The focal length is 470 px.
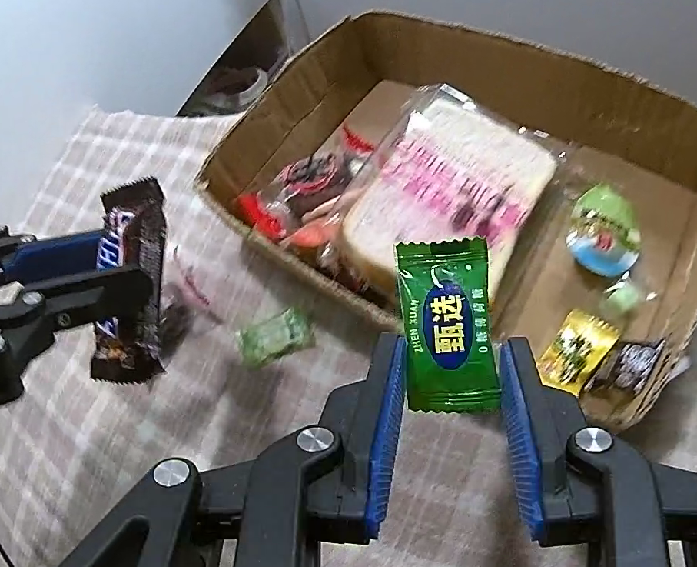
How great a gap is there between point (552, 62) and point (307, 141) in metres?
0.17

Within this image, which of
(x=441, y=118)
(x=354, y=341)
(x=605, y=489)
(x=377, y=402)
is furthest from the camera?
(x=354, y=341)

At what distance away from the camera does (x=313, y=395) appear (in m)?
0.25

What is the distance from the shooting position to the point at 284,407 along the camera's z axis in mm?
253

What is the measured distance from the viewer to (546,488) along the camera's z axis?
6.8 cm

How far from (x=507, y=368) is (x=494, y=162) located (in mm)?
152

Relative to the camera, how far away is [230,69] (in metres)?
0.83

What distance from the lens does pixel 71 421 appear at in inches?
11.54

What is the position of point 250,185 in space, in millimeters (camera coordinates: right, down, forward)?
(-64, -60, 292)

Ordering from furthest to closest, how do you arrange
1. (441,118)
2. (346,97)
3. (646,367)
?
(346,97) → (441,118) → (646,367)

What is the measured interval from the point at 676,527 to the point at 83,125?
571 millimetres

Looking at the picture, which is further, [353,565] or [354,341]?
[354,341]

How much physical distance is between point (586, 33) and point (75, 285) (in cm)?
68.6

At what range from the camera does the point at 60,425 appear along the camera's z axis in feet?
0.97

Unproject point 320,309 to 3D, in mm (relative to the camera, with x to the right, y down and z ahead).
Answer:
(-16, 15, 271)

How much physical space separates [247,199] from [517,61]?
0.604 feet

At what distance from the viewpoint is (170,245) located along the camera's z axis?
33.1 cm

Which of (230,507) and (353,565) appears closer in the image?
(230,507)

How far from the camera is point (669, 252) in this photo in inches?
8.25

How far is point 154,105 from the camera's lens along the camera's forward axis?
1.924ft

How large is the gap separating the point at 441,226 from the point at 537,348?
7.5 centimetres

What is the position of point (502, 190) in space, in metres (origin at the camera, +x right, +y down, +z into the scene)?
(0.075, -0.046, 0.221)

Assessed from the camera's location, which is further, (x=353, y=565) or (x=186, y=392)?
(x=186, y=392)
